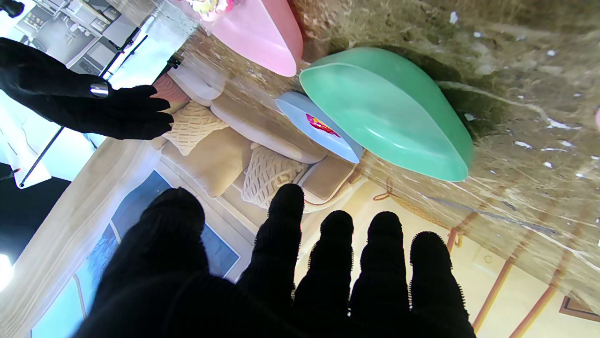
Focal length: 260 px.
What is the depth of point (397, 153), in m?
0.248
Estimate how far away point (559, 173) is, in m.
0.148
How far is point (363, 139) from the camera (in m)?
0.264
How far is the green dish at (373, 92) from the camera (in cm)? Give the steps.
True size: about 12.4 cm
Edge pixels: (333, 54), (466, 177)
Apparent size = sqrt((466 - 333)^2 + (177 - 54)^2) = 181 px
Depth = focal length * true size / apparent size = 260 * 12.4 / 181 = 17.8 cm
